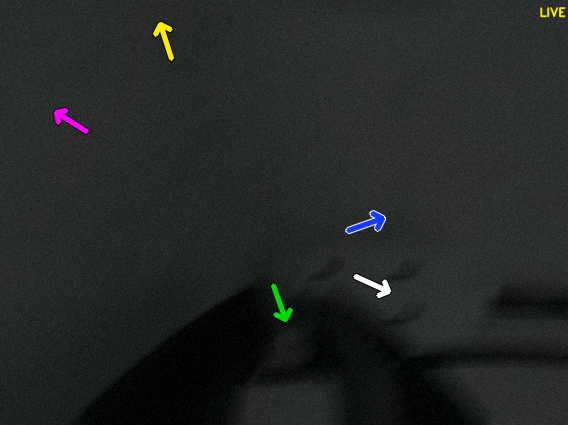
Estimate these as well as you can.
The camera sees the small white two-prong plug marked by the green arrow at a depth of 0.13 m.
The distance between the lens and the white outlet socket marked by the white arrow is 0.15 m.
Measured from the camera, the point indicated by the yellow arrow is 0.21 m away.
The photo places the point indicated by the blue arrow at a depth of 0.19 m.
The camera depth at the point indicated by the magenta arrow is 0.20 m.
